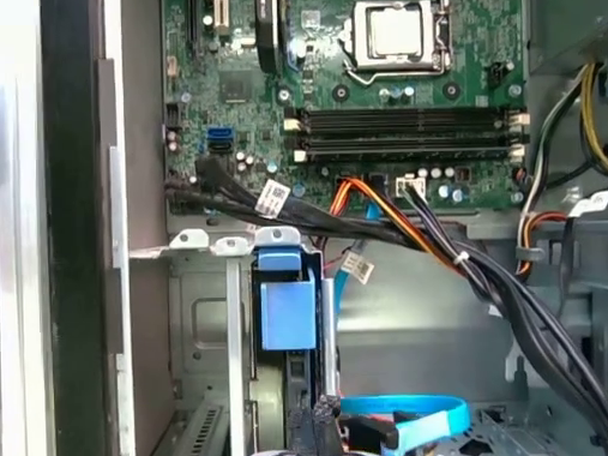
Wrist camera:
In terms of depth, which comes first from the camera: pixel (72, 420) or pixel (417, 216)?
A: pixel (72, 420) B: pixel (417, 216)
A
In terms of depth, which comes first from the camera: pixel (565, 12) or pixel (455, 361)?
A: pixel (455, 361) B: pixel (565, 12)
B
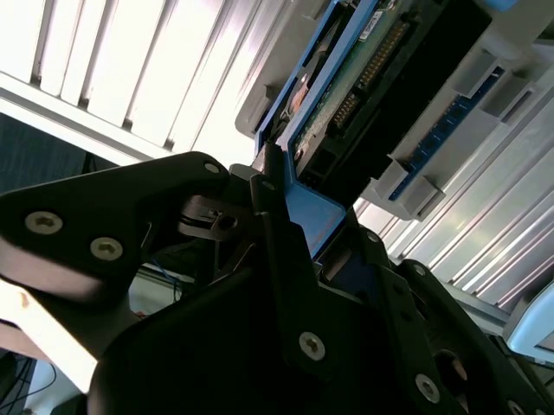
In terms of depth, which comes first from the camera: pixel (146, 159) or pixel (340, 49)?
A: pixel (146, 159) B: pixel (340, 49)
B
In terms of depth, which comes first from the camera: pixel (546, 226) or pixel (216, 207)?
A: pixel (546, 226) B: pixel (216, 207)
B
